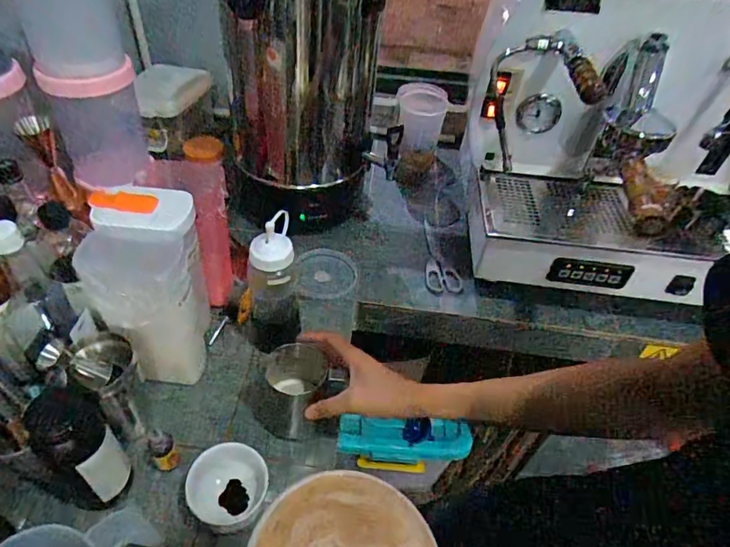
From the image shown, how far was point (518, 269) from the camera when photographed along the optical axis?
0.785 metres

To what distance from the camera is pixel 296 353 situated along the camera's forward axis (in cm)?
61.3

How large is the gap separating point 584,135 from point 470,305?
0.338 meters

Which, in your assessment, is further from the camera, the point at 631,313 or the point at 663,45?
the point at 631,313

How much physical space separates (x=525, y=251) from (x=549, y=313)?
15.6cm

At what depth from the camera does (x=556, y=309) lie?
84.5 centimetres

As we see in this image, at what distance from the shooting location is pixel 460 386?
1.864ft

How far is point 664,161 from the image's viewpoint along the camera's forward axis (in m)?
0.811

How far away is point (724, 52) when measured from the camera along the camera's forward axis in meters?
0.712

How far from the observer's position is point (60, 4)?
55.8cm

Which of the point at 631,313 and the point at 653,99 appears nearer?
the point at 653,99

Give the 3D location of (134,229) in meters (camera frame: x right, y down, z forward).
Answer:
(-0.283, -0.054, 0.552)

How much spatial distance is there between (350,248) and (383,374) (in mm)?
357

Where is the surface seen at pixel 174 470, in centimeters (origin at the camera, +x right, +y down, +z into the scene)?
(-25.1, 26.0, 59.8)

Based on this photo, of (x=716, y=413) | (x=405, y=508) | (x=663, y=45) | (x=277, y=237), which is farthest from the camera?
(x=663, y=45)

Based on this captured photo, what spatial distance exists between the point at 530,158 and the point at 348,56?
1.276 ft

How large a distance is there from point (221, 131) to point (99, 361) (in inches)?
31.49

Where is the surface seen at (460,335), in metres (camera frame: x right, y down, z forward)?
(0.169, 0.111, 0.862)

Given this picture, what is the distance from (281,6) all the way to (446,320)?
1.862ft

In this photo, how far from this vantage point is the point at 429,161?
103.8 centimetres

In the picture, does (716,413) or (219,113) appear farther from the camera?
(219,113)

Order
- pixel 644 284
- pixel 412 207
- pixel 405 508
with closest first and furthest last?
pixel 405 508 → pixel 644 284 → pixel 412 207

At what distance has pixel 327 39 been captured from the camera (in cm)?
83.3
